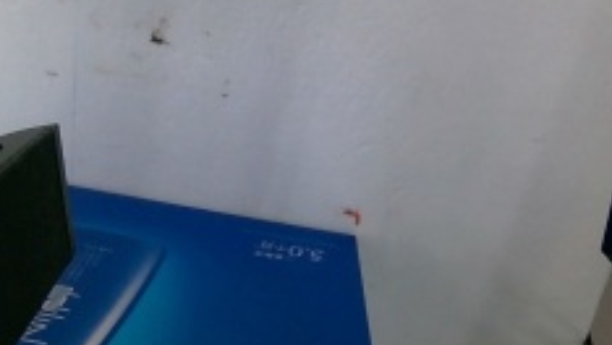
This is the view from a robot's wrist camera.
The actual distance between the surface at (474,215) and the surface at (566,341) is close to 99 mm.
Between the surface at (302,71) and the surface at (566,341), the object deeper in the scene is the surface at (566,341).
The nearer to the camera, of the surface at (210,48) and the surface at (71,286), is the surface at (71,286).
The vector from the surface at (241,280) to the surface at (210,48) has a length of 110 mm.
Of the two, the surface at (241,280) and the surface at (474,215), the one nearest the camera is the surface at (241,280).
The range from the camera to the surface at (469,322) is 327 mm.
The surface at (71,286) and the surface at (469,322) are 215 mm apart.
